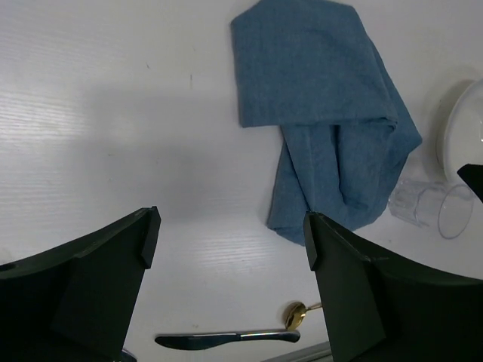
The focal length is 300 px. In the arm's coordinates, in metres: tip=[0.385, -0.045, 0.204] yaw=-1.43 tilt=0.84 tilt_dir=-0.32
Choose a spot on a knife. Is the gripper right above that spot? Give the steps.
Knife: pixel (189, 342)
Going straight down, the gripper lands at: (159, 175)
Error right in the picture: about 0.030 m
Error up in the picture: about -0.215 m
Picture right, in the arm's axes = (cos(yaw), sin(yaw)) = (cos(-1.43), sin(-1.43)) = (0.140, -0.990)
Picture up, in the arm's axes = (-sin(yaw), cos(yaw)) = (0.990, 0.140)
Move = error right * picture right + error up * picture up = 0.030 * (0.140, -0.990) + (-0.215) * (0.990, 0.140) = (-0.209, -0.060) m
Goal = tip + move = (0.385, -0.045) + (-0.209, -0.060) = (0.176, -0.105) m
Length of the move = sqrt((-0.209)^2 + (-0.060)^2) = 0.217 m
Lined up (within 0.02 m)? 0.217 >= 0.02, so no
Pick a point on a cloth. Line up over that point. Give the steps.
Cloth: pixel (312, 78)
Going straight down, the gripper lands at: (159, 175)
Error right in the picture: about 0.174 m
Error up in the picture: about 0.109 m
Picture right, in the arm's axes = (cos(yaw), sin(yaw)) = (cos(-1.43), sin(-1.43)) = (0.140, -0.990)
Picture up, in the arm's axes = (-sin(yaw), cos(yaw)) = (0.990, 0.140)
Move = error right * picture right + error up * picture up = 0.174 * (0.140, -0.990) + 0.109 * (0.990, 0.140) = (0.132, -0.157) m
Goal = tip + move = (0.385, -0.045) + (0.132, -0.157) = (0.517, -0.202) m
Length of the move = sqrt(0.132^2 + (-0.157)^2) = 0.205 m
Lined up to begin with (within 0.02 m)? 0.205 >= 0.02, so no
